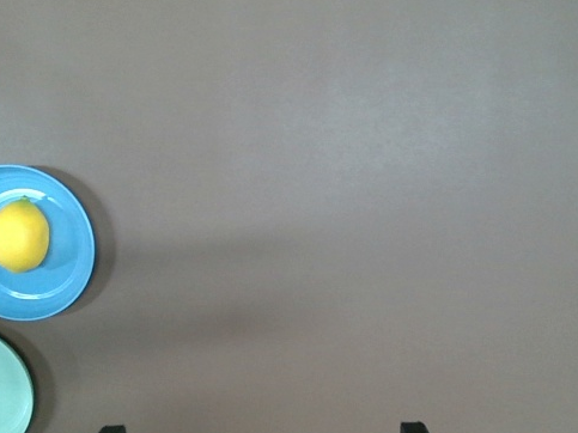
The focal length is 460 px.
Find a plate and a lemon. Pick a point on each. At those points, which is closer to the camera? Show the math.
Plate: at (72, 252), depth ~ 59.5 cm
Lemon: at (19, 236), depth ~ 53.9 cm
Compare the depths: 53.9 < 59.5
Closer: lemon
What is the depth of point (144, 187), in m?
0.592
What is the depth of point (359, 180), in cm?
58.1
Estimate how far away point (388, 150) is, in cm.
57.4
